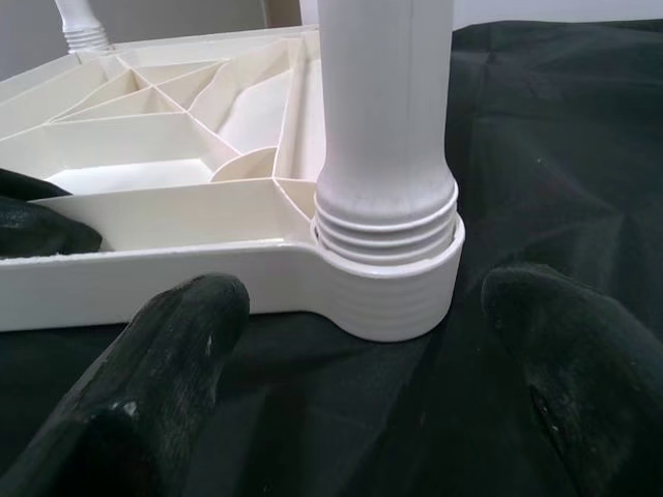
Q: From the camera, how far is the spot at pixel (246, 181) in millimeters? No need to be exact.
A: Its depth is about 164 mm.
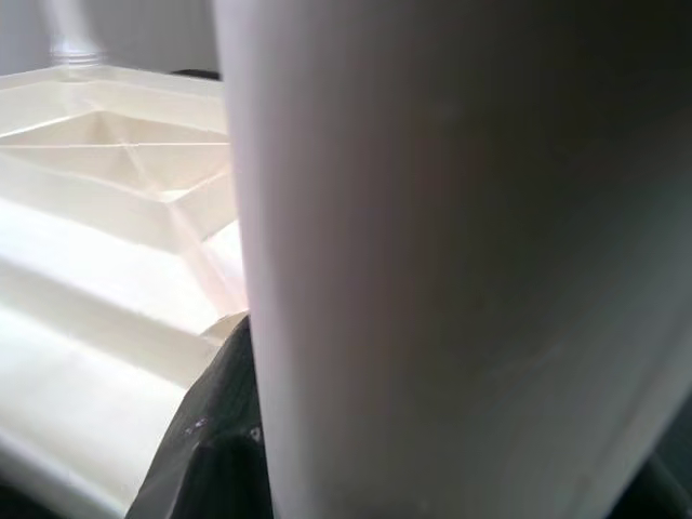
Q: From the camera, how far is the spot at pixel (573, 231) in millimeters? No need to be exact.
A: Its depth is about 49 mm.
